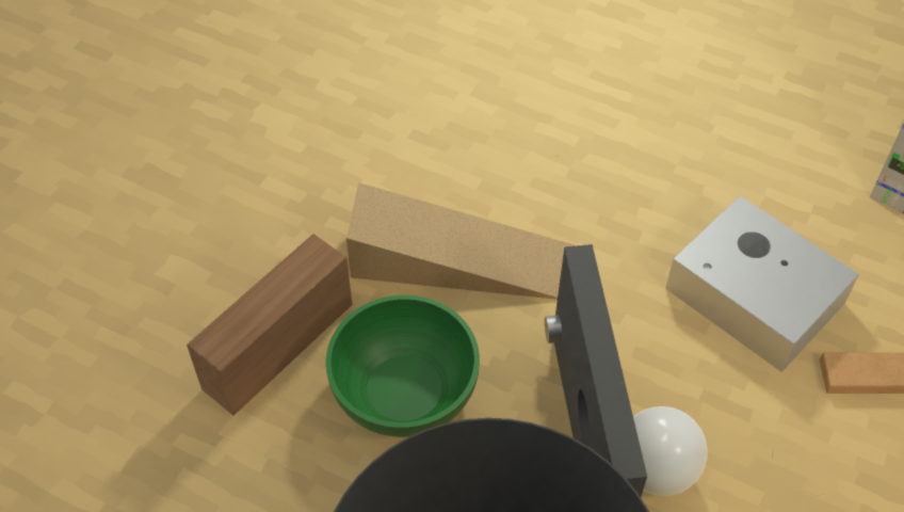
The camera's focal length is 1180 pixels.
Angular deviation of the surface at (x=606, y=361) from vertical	90 degrees
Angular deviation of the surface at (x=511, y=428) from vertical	1 degree
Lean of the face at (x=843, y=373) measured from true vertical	90 degrees
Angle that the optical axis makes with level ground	54 degrees
